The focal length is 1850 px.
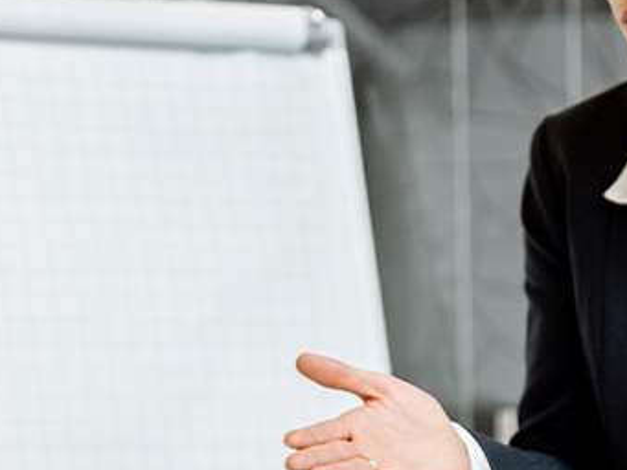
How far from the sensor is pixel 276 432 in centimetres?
222

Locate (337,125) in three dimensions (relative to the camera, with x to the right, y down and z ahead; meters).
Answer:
(0.03, -0.14, 2.31)

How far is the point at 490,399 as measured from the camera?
337cm

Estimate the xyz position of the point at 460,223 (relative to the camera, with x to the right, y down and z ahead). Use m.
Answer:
(0.27, -0.02, 3.39)

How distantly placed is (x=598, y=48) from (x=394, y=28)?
0.38 metres

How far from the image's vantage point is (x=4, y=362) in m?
2.08

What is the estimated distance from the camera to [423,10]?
3.42m

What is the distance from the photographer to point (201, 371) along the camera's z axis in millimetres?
2179

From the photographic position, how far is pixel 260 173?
2266 millimetres

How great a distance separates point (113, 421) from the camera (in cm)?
212

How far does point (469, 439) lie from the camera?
170 cm

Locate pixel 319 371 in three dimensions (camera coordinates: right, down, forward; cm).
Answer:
(1, 12, 160)

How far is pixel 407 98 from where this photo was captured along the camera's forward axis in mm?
3405

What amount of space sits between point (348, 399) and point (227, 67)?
0.44 m
